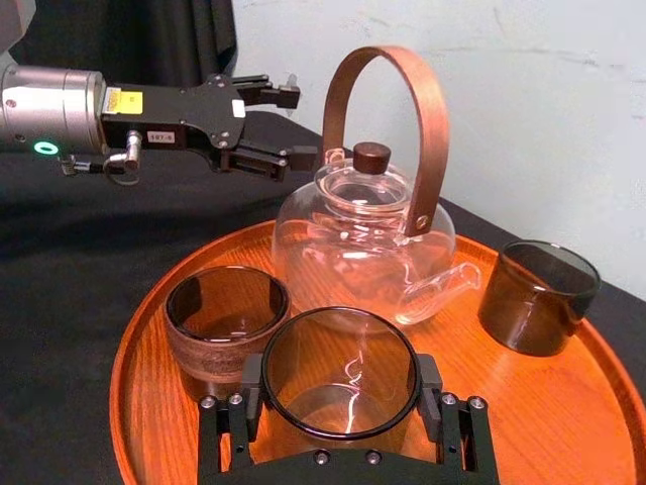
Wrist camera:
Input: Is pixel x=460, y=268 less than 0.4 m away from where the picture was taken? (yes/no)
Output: Yes.
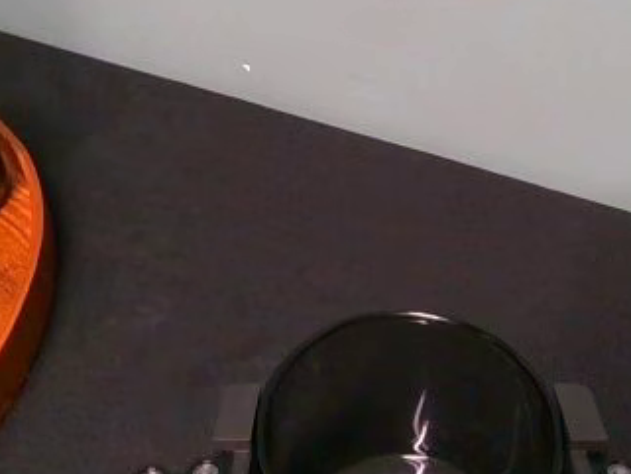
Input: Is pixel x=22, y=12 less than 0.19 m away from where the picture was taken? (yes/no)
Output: No.
